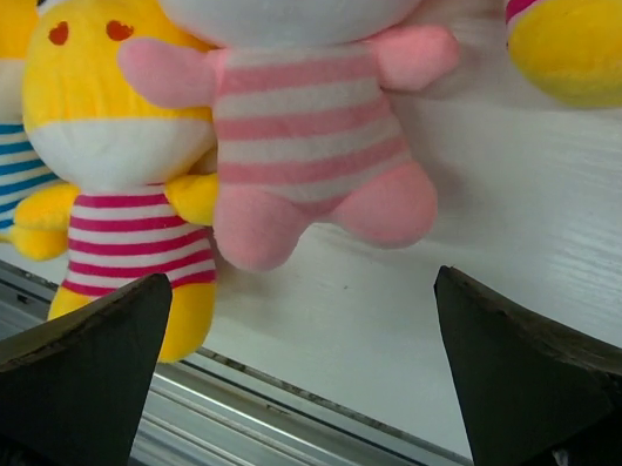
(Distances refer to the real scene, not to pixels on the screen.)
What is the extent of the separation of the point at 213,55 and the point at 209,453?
0.948 feet

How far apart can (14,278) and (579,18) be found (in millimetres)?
422

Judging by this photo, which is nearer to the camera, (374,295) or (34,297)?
(374,295)

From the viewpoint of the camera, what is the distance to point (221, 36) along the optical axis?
17.6 cm

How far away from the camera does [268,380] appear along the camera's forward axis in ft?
1.017

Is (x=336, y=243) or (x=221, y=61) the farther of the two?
(x=336, y=243)

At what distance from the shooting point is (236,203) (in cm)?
19.3

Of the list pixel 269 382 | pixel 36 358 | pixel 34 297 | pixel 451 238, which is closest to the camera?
pixel 36 358

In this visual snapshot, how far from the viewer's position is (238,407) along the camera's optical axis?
0.327 m

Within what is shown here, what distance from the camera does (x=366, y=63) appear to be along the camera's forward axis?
0.186 meters

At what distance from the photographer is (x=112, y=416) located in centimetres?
10.9

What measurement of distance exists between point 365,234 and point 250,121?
67mm

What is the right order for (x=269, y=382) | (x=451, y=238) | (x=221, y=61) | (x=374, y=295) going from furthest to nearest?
(x=269, y=382), (x=374, y=295), (x=451, y=238), (x=221, y=61)

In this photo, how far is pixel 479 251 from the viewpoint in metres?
0.233

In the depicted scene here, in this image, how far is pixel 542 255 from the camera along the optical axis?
0.729 ft

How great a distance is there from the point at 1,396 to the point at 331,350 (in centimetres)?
22.4

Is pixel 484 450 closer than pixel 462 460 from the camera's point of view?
Yes

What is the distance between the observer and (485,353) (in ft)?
0.346

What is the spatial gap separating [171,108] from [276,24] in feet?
0.189

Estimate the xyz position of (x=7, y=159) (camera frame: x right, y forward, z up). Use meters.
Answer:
(-0.179, 0.272, 0.044)

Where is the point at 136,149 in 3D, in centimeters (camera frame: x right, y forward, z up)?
(-8.1, 21.5, 3.9)

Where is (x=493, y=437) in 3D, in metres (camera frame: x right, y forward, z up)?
(0.040, 0.102, -0.045)

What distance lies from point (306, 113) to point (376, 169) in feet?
0.120
